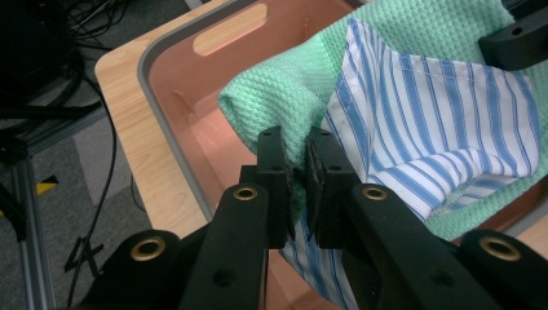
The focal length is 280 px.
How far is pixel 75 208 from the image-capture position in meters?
0.98

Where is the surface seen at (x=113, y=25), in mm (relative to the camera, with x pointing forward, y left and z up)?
(1483, 859, 694)

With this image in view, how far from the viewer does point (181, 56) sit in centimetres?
26.4

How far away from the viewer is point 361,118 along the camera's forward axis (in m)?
0.10

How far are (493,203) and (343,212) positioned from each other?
4.32 inches

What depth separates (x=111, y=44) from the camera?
1419mm

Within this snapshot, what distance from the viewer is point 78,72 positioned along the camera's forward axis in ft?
4.28

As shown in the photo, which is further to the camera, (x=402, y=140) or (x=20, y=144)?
(x=20, y=144)

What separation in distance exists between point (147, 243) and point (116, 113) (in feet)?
1.04

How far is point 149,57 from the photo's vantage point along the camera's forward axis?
240mm

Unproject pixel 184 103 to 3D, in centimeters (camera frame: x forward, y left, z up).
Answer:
(29.7, 9.5, 5.4)

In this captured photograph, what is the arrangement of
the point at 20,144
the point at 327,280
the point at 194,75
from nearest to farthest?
the point at 327,280, the point at 194,75, the point at 20,144

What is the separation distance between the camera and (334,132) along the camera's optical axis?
0.347 feet

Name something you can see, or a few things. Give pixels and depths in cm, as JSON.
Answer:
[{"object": "green waffle towel", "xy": [415, 39], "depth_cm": 11.4}, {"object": "blue-and-white striped cloth", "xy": [441, 123], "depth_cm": 11.9}]

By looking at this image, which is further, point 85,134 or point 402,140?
point 85,134

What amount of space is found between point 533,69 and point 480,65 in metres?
0.04

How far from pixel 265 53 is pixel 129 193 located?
0.87 meters

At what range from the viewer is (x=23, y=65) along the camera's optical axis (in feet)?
3.78
